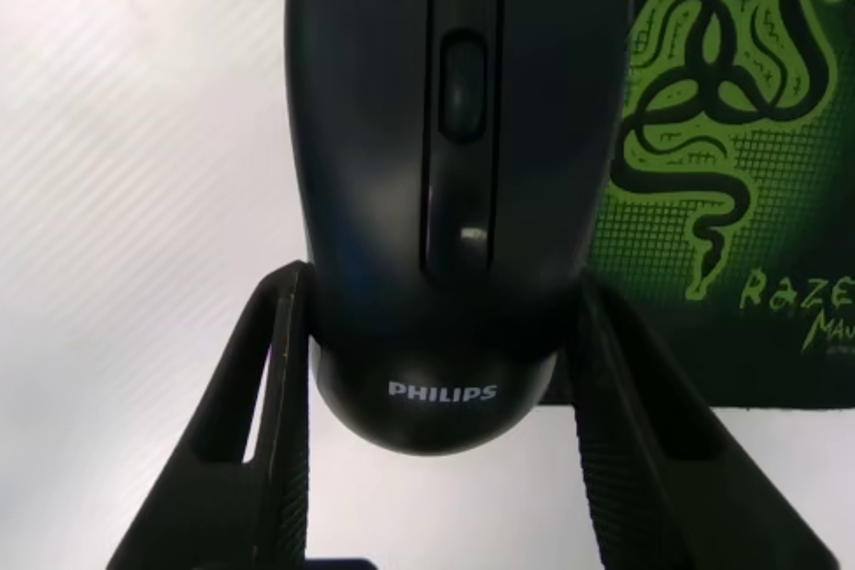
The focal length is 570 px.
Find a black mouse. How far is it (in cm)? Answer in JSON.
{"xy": [456, 86], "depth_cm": 8.8}
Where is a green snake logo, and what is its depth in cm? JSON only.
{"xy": [733, 67], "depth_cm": 22.3}
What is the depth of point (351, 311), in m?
0.102
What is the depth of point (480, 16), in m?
0.089
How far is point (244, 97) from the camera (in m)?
0.208
